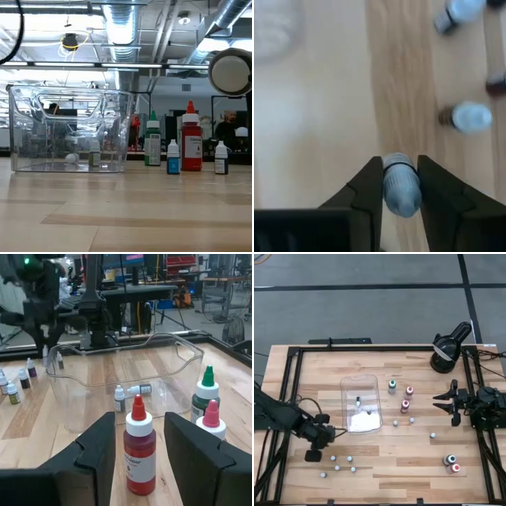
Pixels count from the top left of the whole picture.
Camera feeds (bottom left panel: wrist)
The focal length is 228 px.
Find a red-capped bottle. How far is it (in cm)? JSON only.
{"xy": [138, 443], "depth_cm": 22.5}
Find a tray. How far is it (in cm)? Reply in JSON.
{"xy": [128, 394], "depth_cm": 33.9}
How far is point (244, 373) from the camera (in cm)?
52.7
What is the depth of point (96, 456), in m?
0.065
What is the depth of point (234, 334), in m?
2.737
